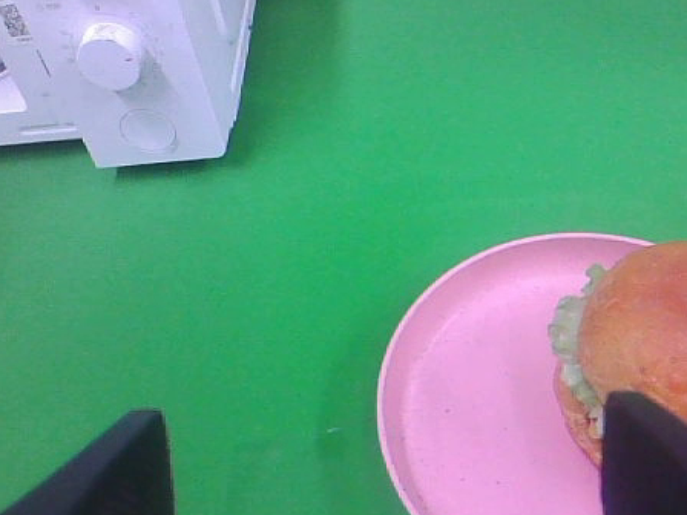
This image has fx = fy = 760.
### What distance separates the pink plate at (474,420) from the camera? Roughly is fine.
38 centimetres

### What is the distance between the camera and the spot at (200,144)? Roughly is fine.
51 centimetres

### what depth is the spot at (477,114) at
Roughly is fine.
54 centimetres

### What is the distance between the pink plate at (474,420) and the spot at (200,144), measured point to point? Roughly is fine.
26 centimetres

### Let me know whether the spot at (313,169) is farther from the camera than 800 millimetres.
no

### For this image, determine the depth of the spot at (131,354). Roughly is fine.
44 centimetres

